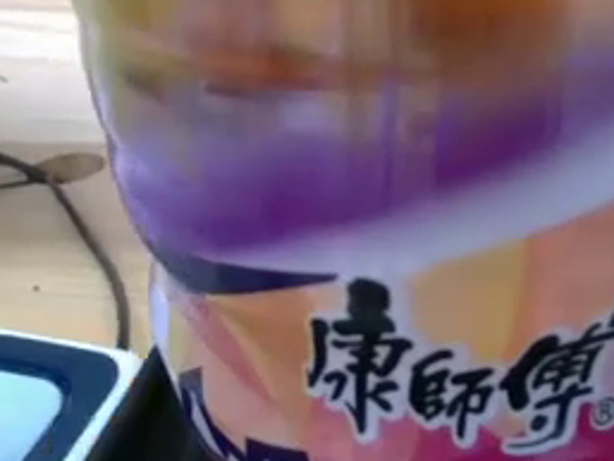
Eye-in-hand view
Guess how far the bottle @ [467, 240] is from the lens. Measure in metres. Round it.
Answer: Seen from the camera, the bottle @ [467, 240] lies at a depth of 0.06 metres.
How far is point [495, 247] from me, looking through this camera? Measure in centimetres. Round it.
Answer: The depth of point [495, 247] is 6 centimetres.
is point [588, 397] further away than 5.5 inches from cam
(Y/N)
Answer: N.
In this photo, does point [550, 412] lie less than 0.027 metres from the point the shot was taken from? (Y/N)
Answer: N.
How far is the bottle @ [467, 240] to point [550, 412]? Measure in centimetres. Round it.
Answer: The distance from the bottle @ [467, 240] to point [550, 412] is 2 centimetres.
